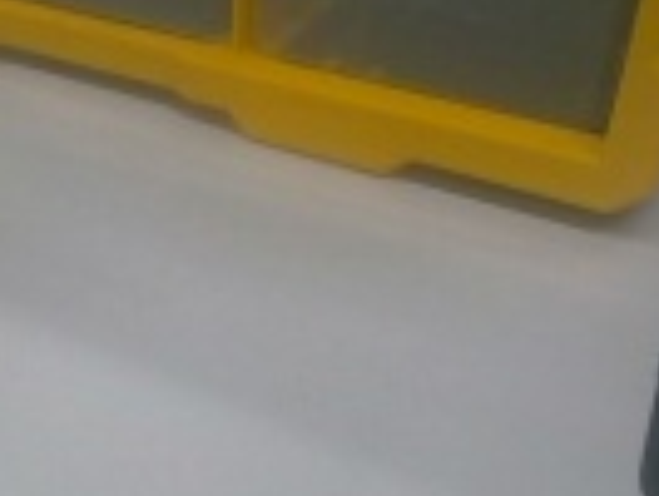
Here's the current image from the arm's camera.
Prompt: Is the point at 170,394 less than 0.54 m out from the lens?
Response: yes

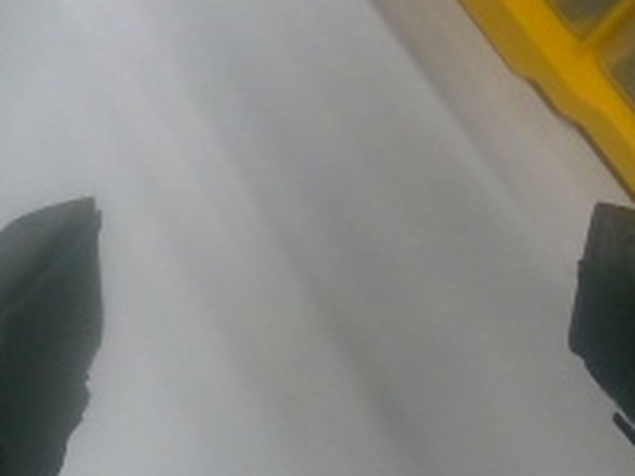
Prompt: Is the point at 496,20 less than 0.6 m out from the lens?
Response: yes

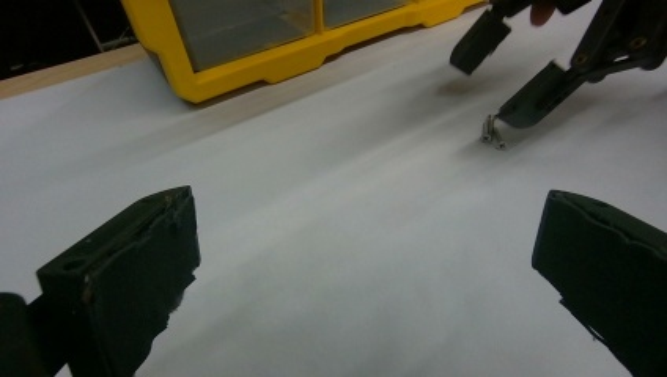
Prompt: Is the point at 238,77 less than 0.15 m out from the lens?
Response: no

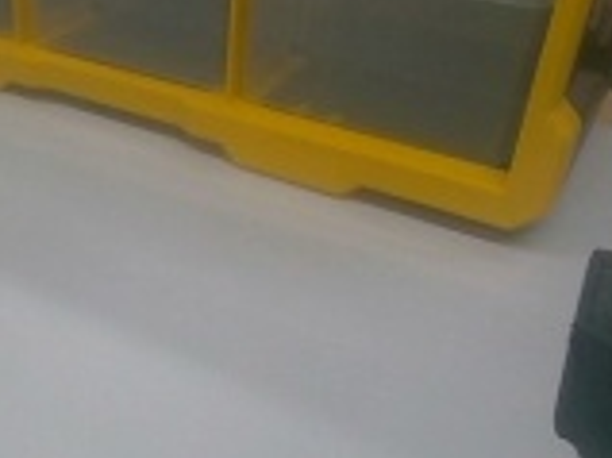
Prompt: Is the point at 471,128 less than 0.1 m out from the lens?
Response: no

